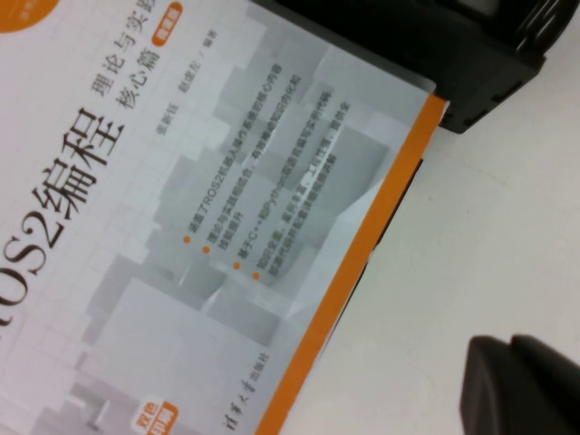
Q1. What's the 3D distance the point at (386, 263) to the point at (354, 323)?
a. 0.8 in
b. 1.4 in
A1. b. 1.4 in

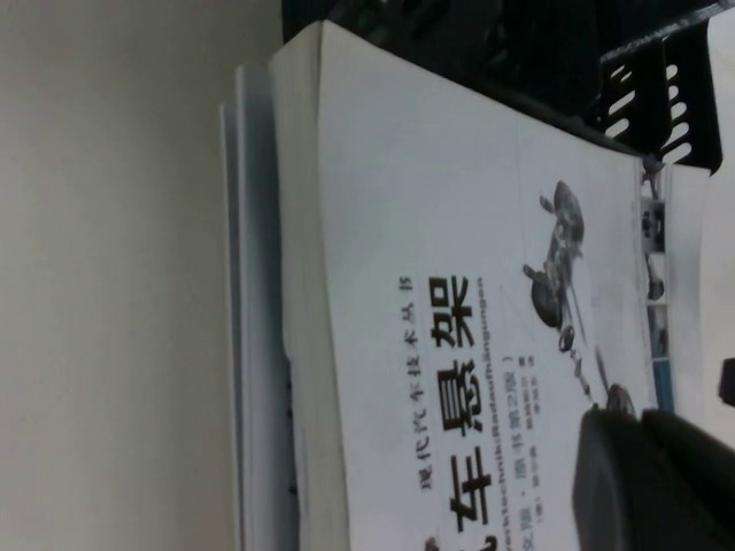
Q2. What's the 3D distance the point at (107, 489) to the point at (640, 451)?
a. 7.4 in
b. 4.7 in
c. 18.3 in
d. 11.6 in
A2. a. 7.4 in

